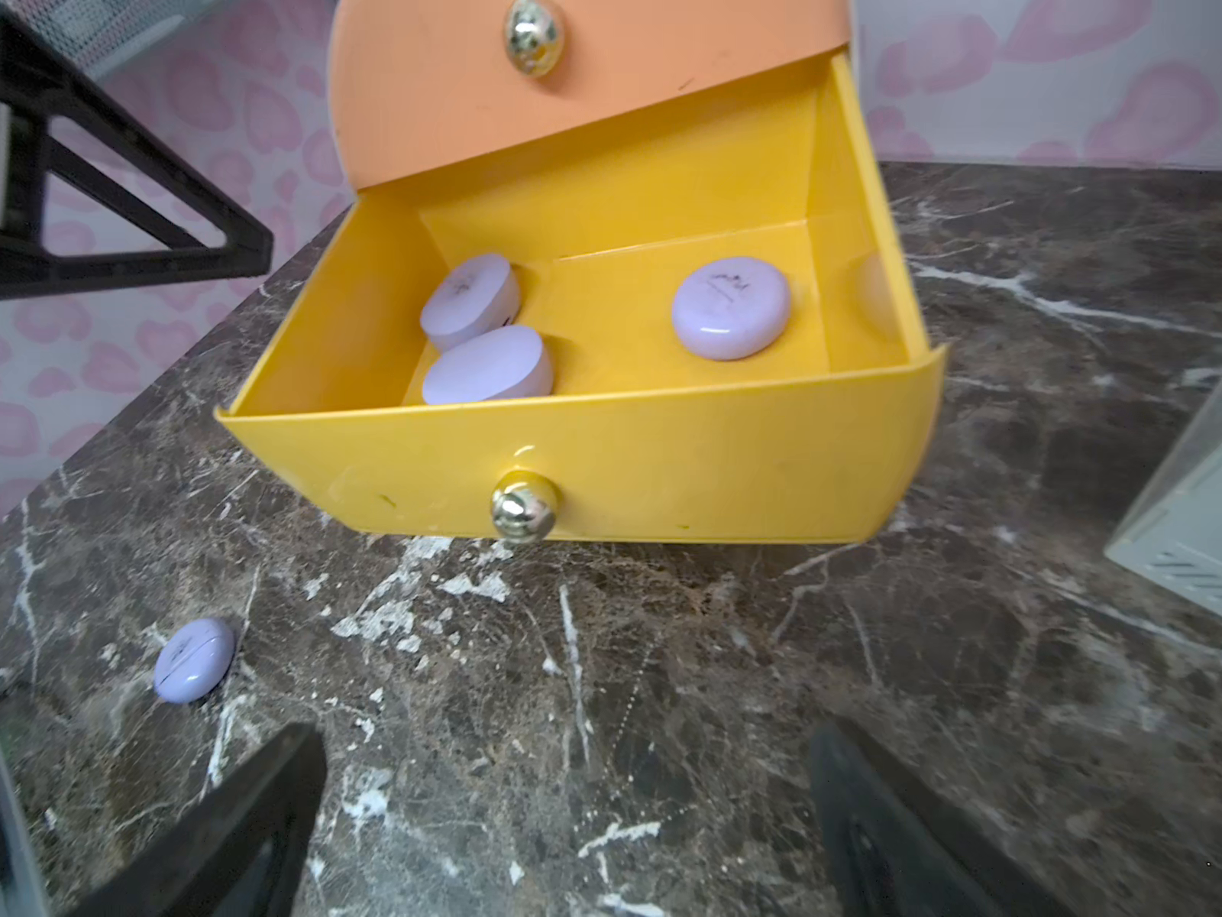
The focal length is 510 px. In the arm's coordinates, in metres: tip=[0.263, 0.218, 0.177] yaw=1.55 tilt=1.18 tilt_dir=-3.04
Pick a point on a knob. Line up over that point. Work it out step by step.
Knob: pixel (527, 498)
Going straight down, the gripper lands at: (674, 848)
Error right in the picture ≈ -0.016 m
Error up in the picture ≈ 0.072 m
Picture right, in the arm's axes = (cos(yaw), sin(yaw)) = (cos(1.55), sin(1.55)) = (0.021, 1.000)
Picture up, in the arm's axes = (-sin(yaw), cos(yaw)) = (-1.000, 0.021)
Move = error right · picture right + error up · picture up = -0.016 · (0.021, 1.000) + 0.072 · (-1.000, 0.021) = (-0.072, -0.014) m
Target = tip + move = (0.263, 0.218) + (-0.072, -0.014) = (0.191, 0.204) m
Distance to move = √((-0.072)² + (-0.014)²) = 0.073 m
Already lined up (within 0.02 m)? 0.073 ≥ 0.02, so no
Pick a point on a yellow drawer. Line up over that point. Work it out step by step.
Yellow drawer: pixel (771, 447)
Going straight down, the gripper lands at: (674, 848)
Error right in the picture ≈ 0.055 m
Error up in the picture ≈ 0.067 m
Picture right, in the arm's axes = (cos(yaw), sin(yaw)) = (cos(1.55), sin(1.55)) = (0.021, 1.000)
Picture up, in the arm's axes = (-sin(yaw), cos(yaw)) = (-1.000, 0.021)
Move = error right · picture right + error up · picture up = 0.055 · (0.021, 1.000) + 0.067 · (-1.000, 0.021) = (-0.066, 0.056) m
Target = tip + move = (0.263, 0.218) + (-0.066, 0.056) = (0.197, 0.274) m
Distance to move = √((-0.066)² + 0.056²) = 0.087 m
Already lined up (within 0.02 m)? 0.087 ≥ 0.02, so no
